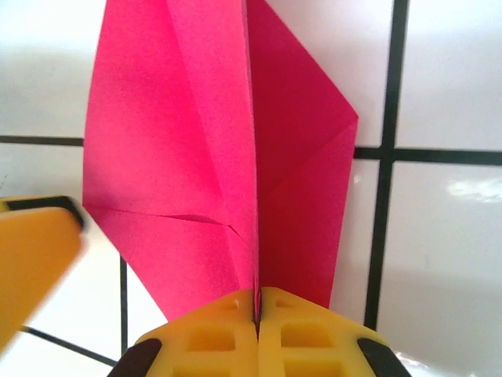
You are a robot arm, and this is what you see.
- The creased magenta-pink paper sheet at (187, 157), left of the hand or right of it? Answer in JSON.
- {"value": "left"}
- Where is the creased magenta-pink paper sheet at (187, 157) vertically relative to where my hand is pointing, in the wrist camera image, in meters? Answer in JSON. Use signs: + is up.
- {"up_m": 0.034}
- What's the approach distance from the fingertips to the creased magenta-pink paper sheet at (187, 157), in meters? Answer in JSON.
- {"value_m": 0.035}
